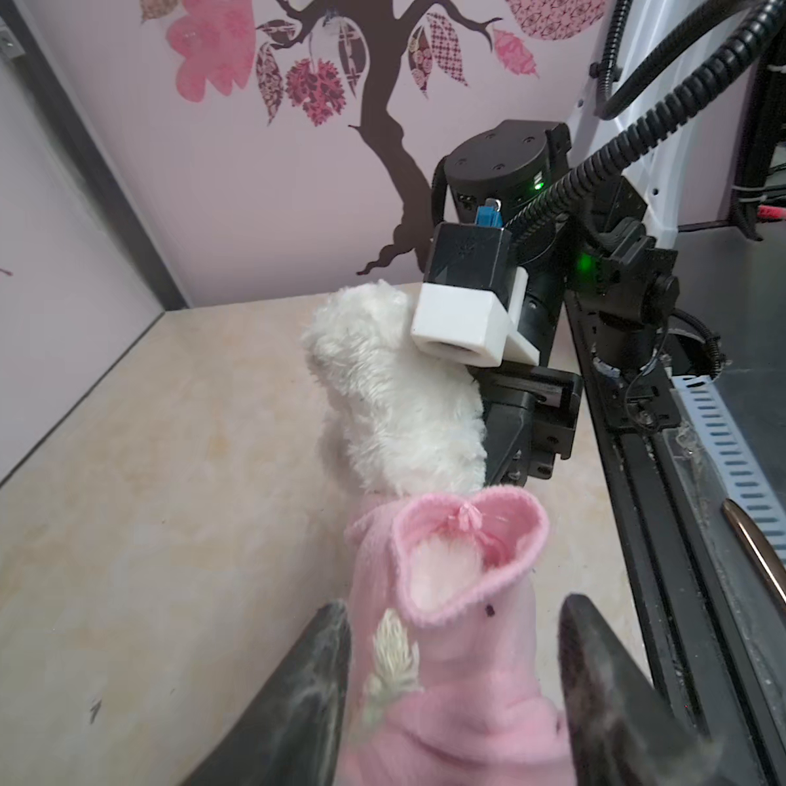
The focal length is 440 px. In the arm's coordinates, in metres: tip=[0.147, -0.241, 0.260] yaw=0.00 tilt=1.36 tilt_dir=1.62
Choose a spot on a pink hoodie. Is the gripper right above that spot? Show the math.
Pink hoodie: at (462, 713)
Spot straight below the gripper: (475, 695)
Error right in the picture ≈ -0.004 m
Error up in the picture ≈ -0.003 m
Picture right, in the arm's axes = (cos(yaw), sin(yaw)) = (cos(0.00), sin(0.00)) = (1.000, 0.000)
Picture up, in the arm's axes = (-sin(yaw), cos(yaw)) = (0.000, 1.000)
Move = error right × picture right + error up × picture up = -0.004 × (1.000, 0.000) + (-0.003) × (0.000, 1.000) = (-0.004, -0.003) m
Target = tip + move = (0.147, -0.241) + (-0.004, -0.003) = (0.143, -0.244) m
Distance to move = √((-0.004)² + (-0.003)²) = 0.005 m
Lined up (within 0.02 m)? 0.005 < 0.02, so yes
